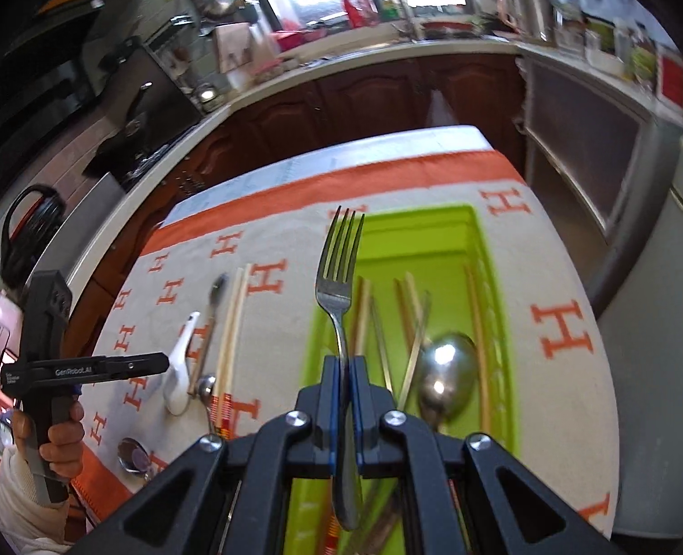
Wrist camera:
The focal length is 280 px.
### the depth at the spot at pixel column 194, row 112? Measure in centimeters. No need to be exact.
81 cm

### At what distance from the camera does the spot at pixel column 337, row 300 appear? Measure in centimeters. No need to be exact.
14 cm

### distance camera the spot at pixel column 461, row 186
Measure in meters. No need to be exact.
0.28 m

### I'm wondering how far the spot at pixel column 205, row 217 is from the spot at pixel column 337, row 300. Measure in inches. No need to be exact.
16 in

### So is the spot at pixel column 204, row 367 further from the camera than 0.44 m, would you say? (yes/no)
no

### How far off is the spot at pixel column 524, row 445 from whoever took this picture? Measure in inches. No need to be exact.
5 in

